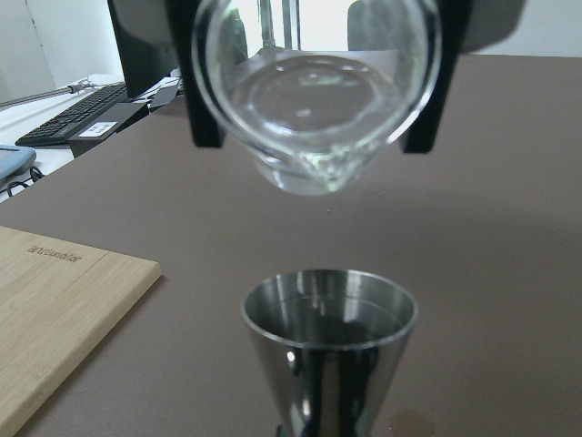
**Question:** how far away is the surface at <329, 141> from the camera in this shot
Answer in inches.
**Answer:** About 3.5 in from the camera.

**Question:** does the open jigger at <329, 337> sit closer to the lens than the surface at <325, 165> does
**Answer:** No.

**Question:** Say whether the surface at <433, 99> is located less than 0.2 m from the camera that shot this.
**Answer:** Yes.

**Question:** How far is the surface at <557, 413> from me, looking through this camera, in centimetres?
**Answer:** About 29.6 cm from the camera.

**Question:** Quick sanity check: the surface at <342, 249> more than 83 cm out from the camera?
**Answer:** No.

